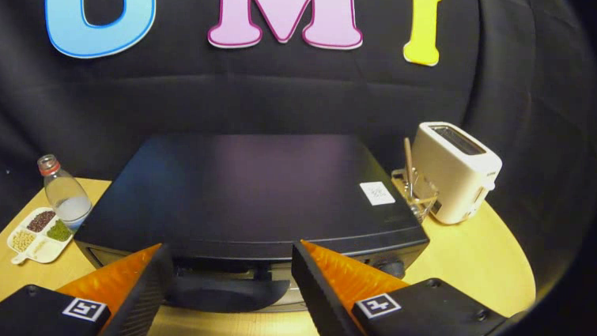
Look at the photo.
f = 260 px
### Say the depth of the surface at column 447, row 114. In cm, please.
75.0 centimeters.

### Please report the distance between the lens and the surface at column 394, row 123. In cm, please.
71.2 centimeters.

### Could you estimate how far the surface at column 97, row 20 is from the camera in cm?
34.9 centimeters.

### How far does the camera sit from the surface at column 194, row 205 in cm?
24.3 centimeters.

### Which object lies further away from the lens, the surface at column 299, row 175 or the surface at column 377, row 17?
The surface at column 377, row 17.

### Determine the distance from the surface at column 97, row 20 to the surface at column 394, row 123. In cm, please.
86.0 centimeters.

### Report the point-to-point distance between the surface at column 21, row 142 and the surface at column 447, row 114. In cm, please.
141.0 centimeters.

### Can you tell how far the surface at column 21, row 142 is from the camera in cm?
42.2 centimeters.

